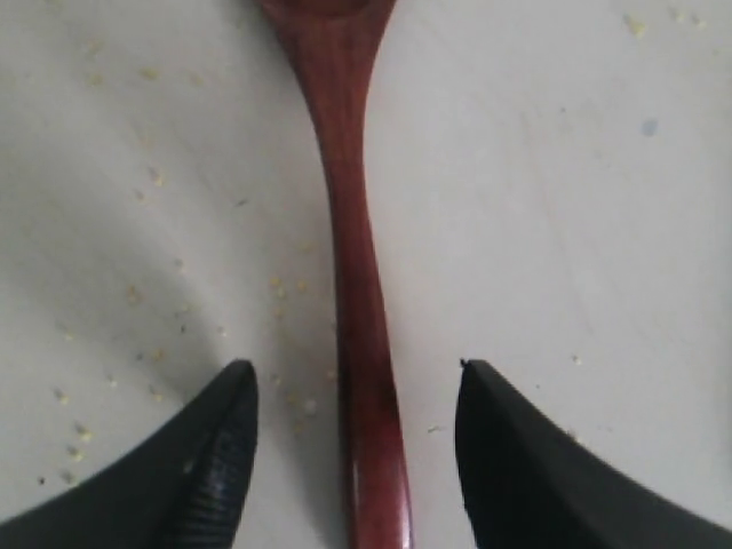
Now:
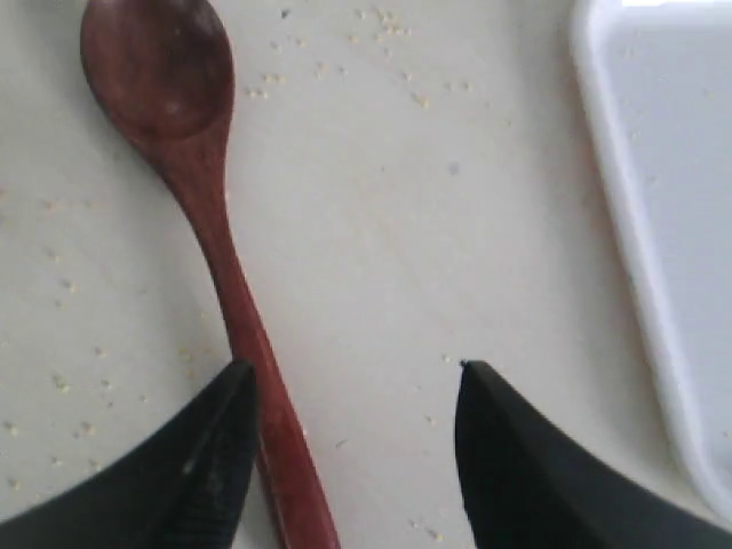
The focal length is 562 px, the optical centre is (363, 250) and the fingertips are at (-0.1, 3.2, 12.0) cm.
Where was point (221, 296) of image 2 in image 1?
[336, 234]
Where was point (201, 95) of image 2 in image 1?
out of view
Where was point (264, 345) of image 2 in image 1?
[377, 304]
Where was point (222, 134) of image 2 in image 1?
[379, 24]
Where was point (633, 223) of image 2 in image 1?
out of view
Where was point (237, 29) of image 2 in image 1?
out of view
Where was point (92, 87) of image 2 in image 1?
out of view
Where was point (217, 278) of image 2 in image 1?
[337, 211]
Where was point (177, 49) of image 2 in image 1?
out of view
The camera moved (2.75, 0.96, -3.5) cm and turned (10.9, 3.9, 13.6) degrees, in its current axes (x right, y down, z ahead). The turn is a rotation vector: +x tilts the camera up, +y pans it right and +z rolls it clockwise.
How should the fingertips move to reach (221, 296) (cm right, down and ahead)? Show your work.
Same point in image 1: (336, 234)
Lens distortion: small
With the camera's turn undone = (336, 234) rotated by (-10.9, -3.9, -13.6) degrees = (307, 353)
Parallax in x = 307 - 221 = 86 px
Pixels from centre = 307 - 363 = -56 px
Depth = (focal length * move right - pixels from centre * move ahead) / parallax = (562 * 2.75 - (-56) * (-3.5)) / 86 = (1545.5 - 196) / 86 = 1349.5 / 86 = 15.7 cm
Right of the camera = (x - centre x) * depth / focal length = (221 - 363) * 15.7 / 562 = -4.0 cm
Down from the camera = (y - centre y) * depth / focal length = (296 - 250) * 15.7 / 562 = 1.3 cm
Offset = (right, down, depth) - fingertips = (-4.0, 1.3, 15.7) - (-0.1, 3.2, 12.0) = (-3.9, -1.9, 3.7) cm
Would closing now pinch that exact spot? no
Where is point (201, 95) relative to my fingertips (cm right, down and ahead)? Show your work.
Same point in image 1: out of view, so can't triangulate
Depth ≈ 16.3 cm
Right of the camera = (x - centre x) * depth / focal length = (201 - 363) * 16.3 / 562 = -4.7 cm
Down from the camera = (y - centre y) * depth / focal length = (95 - 250) * 16.3 / 562 = -4.5 cm
Offset = (right, down, depth) - fingertips = (-4.7, -4.5, 16.3) - (-0.1, 3.2, 12.0) = (-4.6, -7.7, 4.3) cm
Would closing now pinch that exact spot? no
